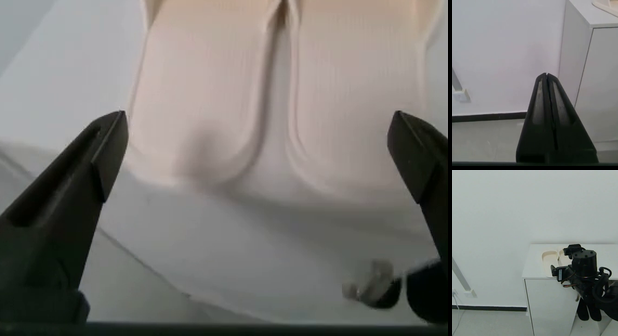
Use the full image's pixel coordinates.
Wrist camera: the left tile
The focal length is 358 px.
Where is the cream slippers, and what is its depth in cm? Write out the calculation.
Pixel: (201, 76)
Edges: (144, 55), (423, 76)
Size in pixels = √((423 - 144)² + (76 - 55)²) = 280 px
Actual size ≈ 17.4 cm
Depth = focal length · actual size / size in pixels = 358 · 17.4 / 280 = 22.2 cm
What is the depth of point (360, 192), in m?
0.187
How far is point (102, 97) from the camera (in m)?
0.230
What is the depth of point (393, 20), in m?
0.246
